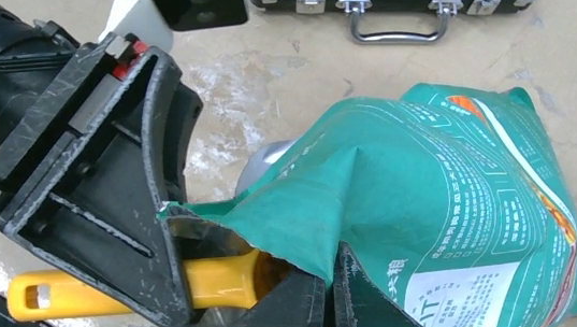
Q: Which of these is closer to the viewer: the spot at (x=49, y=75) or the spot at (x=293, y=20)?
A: Pretty sure it's the spot at (x=49, y=75).
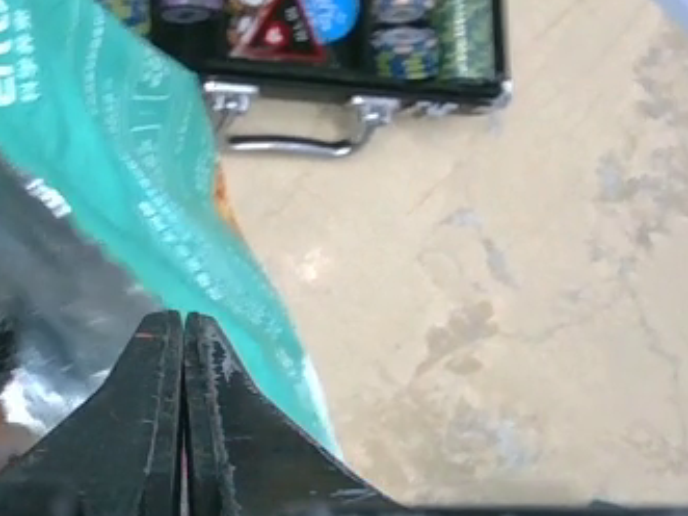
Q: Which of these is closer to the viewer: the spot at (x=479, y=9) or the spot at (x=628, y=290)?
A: Pretty sure it's the spot at (x=479, y=9).
